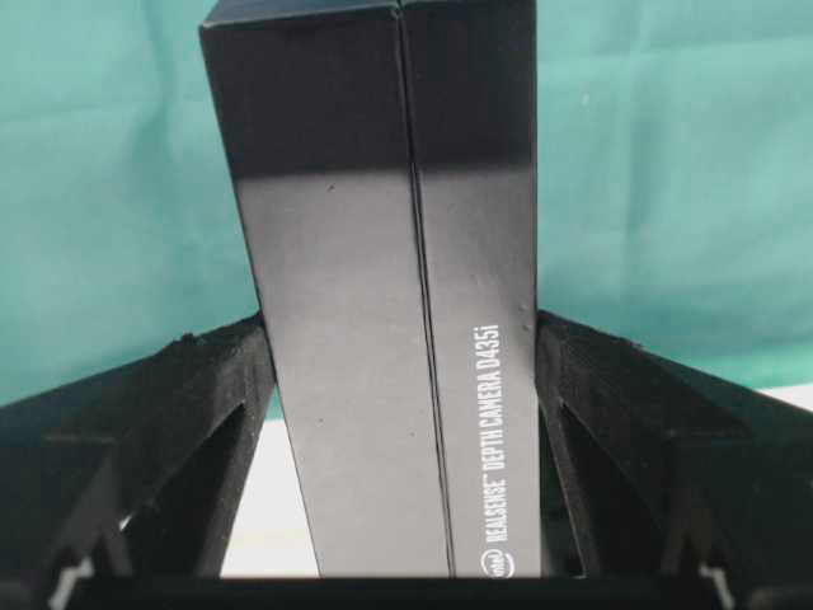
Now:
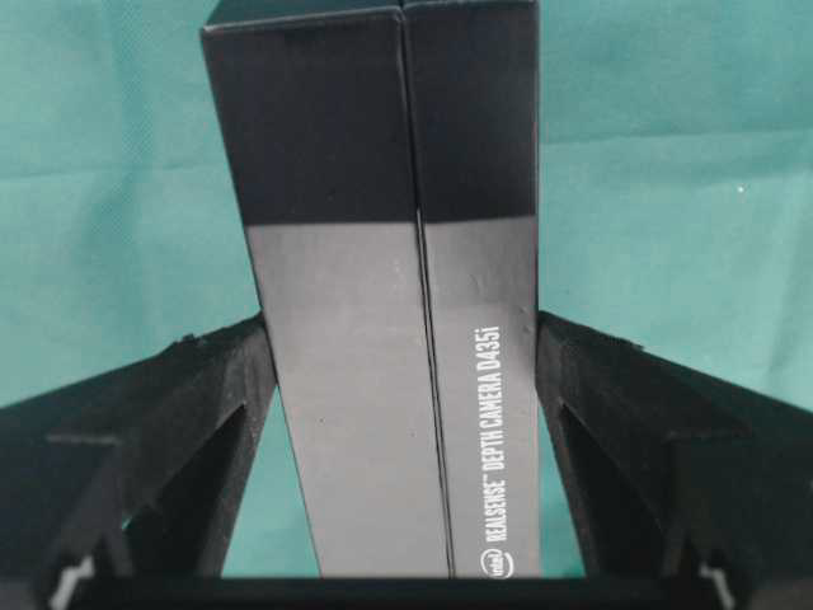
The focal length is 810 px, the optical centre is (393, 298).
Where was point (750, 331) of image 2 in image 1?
[611, 223]
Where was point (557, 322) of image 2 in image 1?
on the gripper
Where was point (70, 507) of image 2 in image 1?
on the gripper
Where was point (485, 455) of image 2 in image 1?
moved
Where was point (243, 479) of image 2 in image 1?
on the gripper
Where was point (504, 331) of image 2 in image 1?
moved
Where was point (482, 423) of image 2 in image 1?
moved
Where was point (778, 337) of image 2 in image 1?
[633, 227]
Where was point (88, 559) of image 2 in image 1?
on the gripper
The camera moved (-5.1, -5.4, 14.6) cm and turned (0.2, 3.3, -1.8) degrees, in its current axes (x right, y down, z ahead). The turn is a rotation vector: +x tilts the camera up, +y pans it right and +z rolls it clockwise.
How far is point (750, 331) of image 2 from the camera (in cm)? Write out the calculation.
Match in image 1: (611, 223)
Lens distortion: small
Without the rotation = (611, 223) rotated by (-0.2, -3.3, 1.8) degrees = (564, 233)
Shift in x = 564 - 750 = -186 px
Pixels from centre = 564 - 393 = 171 px
Depth = (focal length · move right - pixels from centre · move ahead) / shift = (810 · (-5.1) - 171 · 14.6) / (-186) = (-4131 - 2496.6) / (-186) = -6627.6 / (-186) = 35.6 cm
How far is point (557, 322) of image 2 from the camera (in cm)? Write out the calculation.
Match in image 1: it moves with the camera, so can't triangulate
Estimated depth ≈ 15.0 cm
